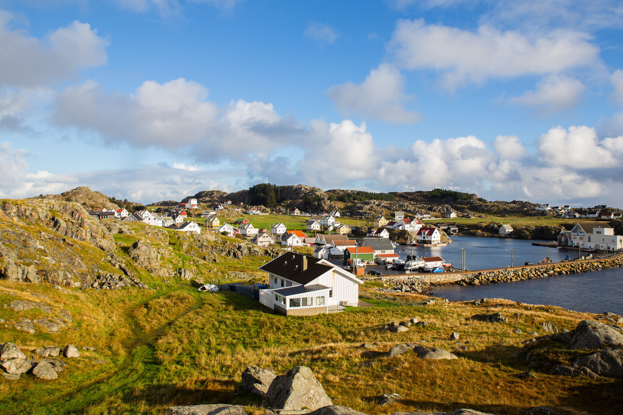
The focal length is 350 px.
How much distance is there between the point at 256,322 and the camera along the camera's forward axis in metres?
30.8

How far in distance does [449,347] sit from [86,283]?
31919 mm

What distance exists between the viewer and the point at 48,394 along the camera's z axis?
541 inches

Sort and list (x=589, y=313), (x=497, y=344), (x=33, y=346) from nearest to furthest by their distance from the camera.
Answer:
(x=33, y=346)
(x=497, y=344)
(x=589, y=313)

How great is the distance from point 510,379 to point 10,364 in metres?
21.5

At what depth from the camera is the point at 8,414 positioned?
11.8 metres

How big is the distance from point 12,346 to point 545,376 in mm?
23640

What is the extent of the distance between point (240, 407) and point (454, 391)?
947 cm

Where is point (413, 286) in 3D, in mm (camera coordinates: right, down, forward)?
(18472, 14416, 62641)

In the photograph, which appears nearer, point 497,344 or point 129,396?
point 129,396

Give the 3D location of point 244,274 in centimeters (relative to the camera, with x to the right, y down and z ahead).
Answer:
(-1067, 1067, 5562)

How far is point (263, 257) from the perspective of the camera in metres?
74.7

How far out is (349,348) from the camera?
73.2 feet

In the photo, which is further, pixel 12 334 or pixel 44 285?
pixel 44 285

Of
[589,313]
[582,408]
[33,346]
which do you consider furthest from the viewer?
[589,313]

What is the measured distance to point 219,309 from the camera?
34380 millimetres

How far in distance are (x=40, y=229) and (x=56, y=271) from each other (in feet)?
24.7

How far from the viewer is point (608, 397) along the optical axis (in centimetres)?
1308

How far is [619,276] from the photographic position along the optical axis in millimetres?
70852

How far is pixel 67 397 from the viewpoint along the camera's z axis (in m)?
13.8

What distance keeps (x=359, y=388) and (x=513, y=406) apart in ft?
19.5

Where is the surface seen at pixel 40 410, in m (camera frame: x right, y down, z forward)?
(-9.48, 7.11, 12.43)

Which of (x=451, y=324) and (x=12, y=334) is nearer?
(x=12, y=334)
